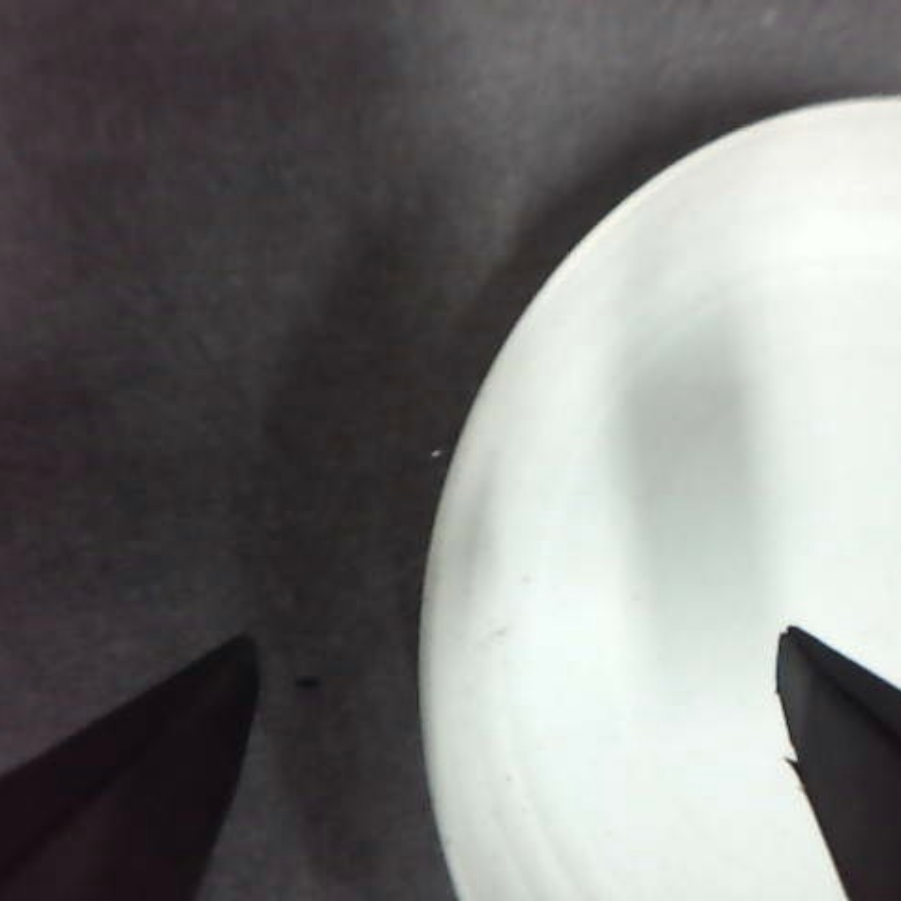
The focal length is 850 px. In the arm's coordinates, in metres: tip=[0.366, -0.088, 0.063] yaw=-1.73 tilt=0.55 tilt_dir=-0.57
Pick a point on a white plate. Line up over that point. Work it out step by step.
White plate: pixel (789, 470)
Spot straight below the gripper: (495, 643)
Error right in the image ≈ 0.065 m
Error up in the image ≈ 0.033 m
Image right, in the arm's axes = (cos(yaw), sin(yaw)) = (cos(-1.73), sin(-1.73)) = (-0.159, -0.987)
Image up, in the arm's axes = (-sin(yaw), cos(yaw)) = (0.987, -0.159)
Move = error right · image right + error up · image up = 0.065 · (-0.159, -0.987) + 0.033 · (0.987, -0.159) = (0.022, -0.069) m
Goal = tip + move = (0.366, -0.088) + (0.022, -0.069) = (0.388, -0.157) m
Length of the move = √(0.022² + (-0.069)²) = 0.072 m
Lined up before moving (within 0.02 m)? 0.072 ≥ 0.02, so no
